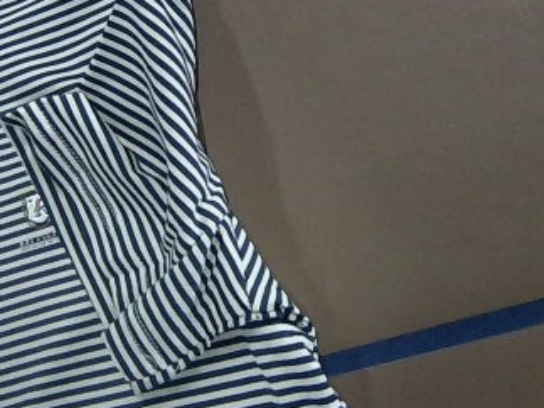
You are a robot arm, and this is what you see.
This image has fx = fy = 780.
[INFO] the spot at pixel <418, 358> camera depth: 348 mm
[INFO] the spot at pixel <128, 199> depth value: 392 mm
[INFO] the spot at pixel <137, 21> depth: 384 mm
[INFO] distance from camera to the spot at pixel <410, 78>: 353 mm
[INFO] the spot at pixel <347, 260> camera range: 360 mm
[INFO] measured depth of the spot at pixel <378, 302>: 354 mm
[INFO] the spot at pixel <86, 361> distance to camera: 401 mm
